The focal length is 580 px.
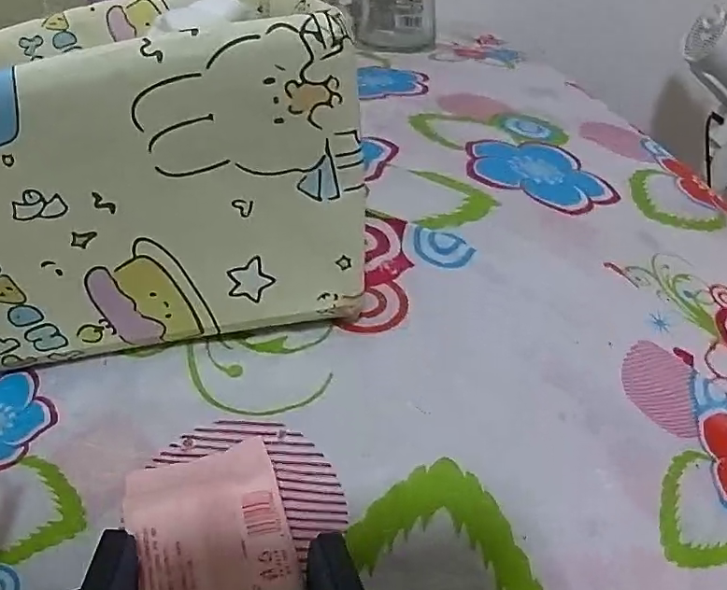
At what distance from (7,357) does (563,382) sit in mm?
175

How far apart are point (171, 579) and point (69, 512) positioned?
0.04 m

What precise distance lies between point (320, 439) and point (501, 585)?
6.1cm

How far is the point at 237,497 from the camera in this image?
126 millimetres

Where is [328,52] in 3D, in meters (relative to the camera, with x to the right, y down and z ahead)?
(-0.006, -0.059, 0.132)

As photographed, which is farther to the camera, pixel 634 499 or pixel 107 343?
pixel 107 343

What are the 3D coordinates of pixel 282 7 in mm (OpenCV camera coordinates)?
(-22, -102, 183)

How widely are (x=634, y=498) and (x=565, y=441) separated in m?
0.03

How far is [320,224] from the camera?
160 millimetres

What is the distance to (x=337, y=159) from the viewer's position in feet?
0.49

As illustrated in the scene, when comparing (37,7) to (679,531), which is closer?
(679,531)

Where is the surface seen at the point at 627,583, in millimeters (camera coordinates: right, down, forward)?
(68, 64, 117)

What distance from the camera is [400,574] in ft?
0.39

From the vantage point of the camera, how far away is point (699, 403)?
16.4cm

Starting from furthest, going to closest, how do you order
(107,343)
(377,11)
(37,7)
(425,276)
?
(37,7) → (377,11) → (425,276) → (107,343)

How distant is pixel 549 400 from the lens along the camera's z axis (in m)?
0.16

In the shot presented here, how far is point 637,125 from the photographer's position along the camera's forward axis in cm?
73.3

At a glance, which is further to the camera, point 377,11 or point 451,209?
point 377,11

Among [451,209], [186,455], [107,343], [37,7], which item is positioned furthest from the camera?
[37,7]

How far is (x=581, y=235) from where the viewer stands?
240 millimetres

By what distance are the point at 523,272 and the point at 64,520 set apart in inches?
6.99

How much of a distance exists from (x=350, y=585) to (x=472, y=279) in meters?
0.14

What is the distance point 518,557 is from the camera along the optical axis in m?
0.12
